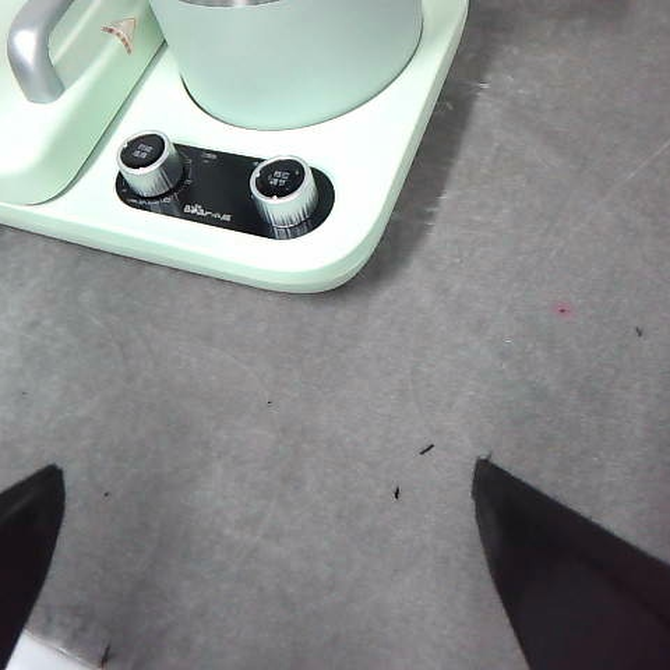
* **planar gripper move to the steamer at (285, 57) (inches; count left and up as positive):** 0, 3
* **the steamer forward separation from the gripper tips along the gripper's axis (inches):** 10
